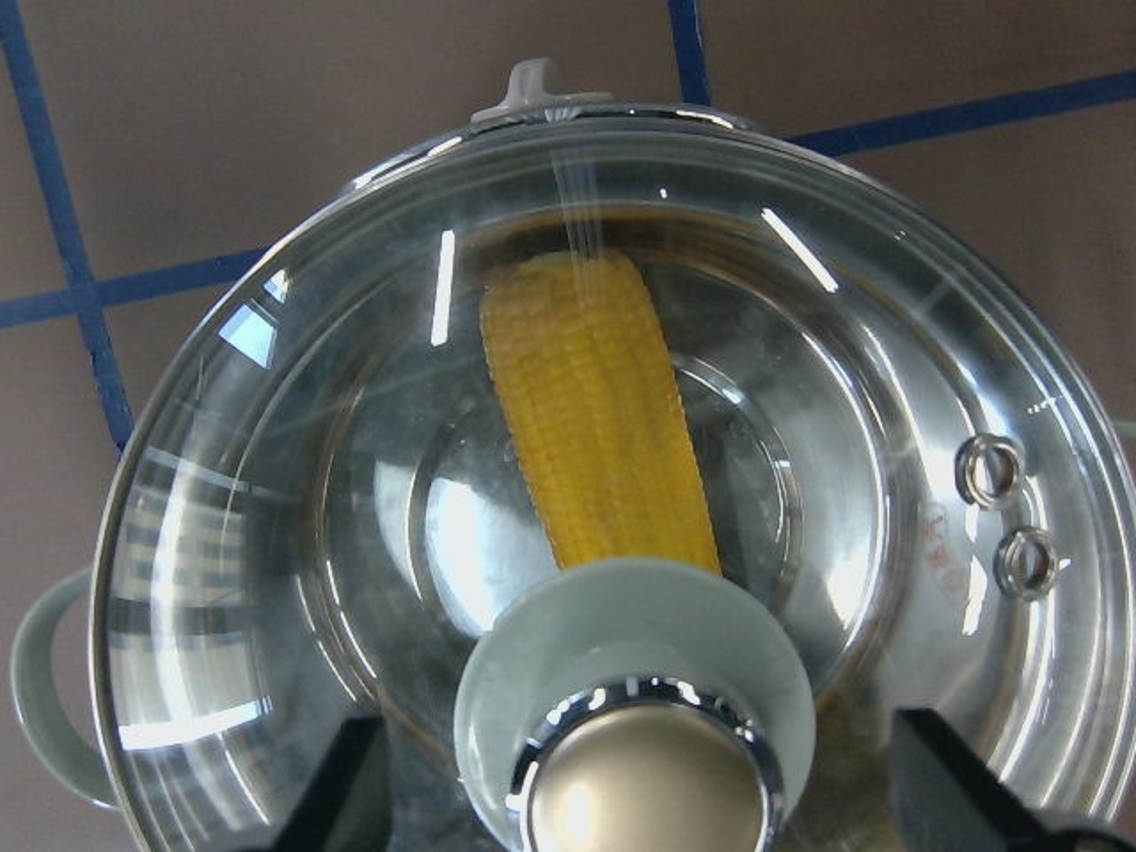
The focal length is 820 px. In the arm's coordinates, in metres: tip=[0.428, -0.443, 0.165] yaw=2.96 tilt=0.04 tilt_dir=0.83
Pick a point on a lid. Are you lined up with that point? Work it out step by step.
Lid: at (322, 531)
Going straight down, the gripper lands at: (634, 728)
Gap right in the image: about -0.090 m
Gap up in the image: about 0.017 m
Image right, in the arm's axes = (cos(yaw), sin(yaw)) = (cos(2.96), sin(2.96)) = (-0.984, 0.181)
Image up, in the arm's axes = (-sin(yaw), cos(yaw)) = (-0.181, -0.984)
Move = gap right * image right + gap up * image up = -0.090 * (-0.984, 0.181) + 0.017 * (-0.181, -0.984) = (0.085, -0.033) m
New position = tip + move = (0.428, -0.443) + (0.085, -0.033) = (0.513, -0.476) m
Length of the move = sqrt(0.085^2 + (-0.033)^2) = 0.091 m
Lined up (within 0.02 m)? 0.091 >= 0.02, so no
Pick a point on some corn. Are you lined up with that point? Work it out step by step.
Corn: at (577, 355)
Going straight down, the gripper lands at: (634, 728)
Gap right in the image: about -0.012 m
Gap up in the image: about 0.069 m
Image right, in the arm's axes = (cos(yaw), sin(yaw)) = (cos(2.96), sin(2.96)) = (-0.984, 0.181)
Image up, in the arm's axes = (-sin(yaw), cos(yaw)) = (-0.181, -0.984)
Move = gap right * image right + gap up * image up = -0.012 * (-0.984, 0.181) + 0.069 * (-0.181, -0.984) = (-0.001, -0.070) m
New position = tip + move = (0.428, -0.443) + (-0.001, -0.070) = (0.427, -0.513) m
Length of the move = sqrt((-0.001)^2 + (-0.070)^2) = 0.070 m
Lined up (within 0.02 m)? 0.070 >= 0.02, so no
